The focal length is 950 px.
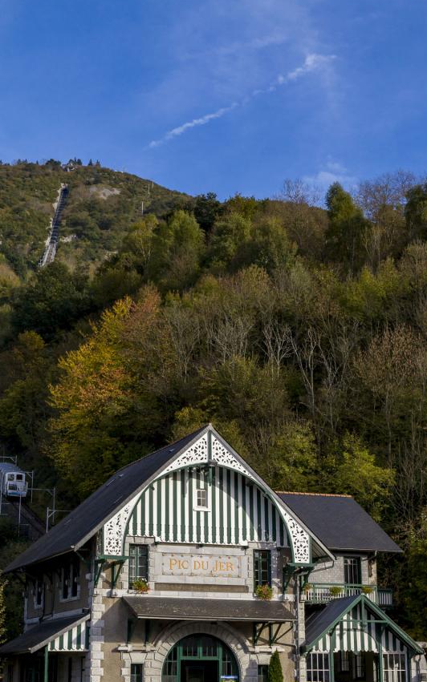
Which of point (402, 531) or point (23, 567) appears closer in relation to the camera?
point (23, 567)

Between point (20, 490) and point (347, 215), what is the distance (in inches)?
1256

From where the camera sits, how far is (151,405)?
5446 centimetres

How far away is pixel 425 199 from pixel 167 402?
24.0m

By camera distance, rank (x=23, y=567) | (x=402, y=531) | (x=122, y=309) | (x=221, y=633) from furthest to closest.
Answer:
(x=122, y=309)
(x=402, y=531)
(x=23, y=567)
(x=221, y=633)

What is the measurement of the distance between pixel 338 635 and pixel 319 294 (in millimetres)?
27235

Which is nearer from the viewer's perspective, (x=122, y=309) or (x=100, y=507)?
(x=100, y=507)

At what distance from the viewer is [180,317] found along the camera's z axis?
185 ft

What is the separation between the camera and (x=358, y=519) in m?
38.6

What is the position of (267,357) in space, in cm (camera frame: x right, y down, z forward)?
(326, 102, 5699)

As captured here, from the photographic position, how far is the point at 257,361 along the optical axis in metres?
55.5

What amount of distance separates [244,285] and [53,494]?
18.9m

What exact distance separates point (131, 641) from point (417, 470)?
65.7ft

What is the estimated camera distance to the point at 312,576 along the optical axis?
36.8 m

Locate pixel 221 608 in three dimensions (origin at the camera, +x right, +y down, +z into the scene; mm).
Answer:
(249, 8739, 30660)

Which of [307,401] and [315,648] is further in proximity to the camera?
[307,401]

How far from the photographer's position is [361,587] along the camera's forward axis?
119 feet

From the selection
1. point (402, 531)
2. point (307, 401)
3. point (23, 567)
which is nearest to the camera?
point (23, 567)

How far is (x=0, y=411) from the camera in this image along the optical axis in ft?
251

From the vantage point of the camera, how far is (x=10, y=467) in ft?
231

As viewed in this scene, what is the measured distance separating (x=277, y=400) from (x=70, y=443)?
13.8m

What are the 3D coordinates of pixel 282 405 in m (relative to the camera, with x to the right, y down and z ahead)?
(3.70, 3.46, 51.03)

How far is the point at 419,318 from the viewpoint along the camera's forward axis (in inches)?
2011
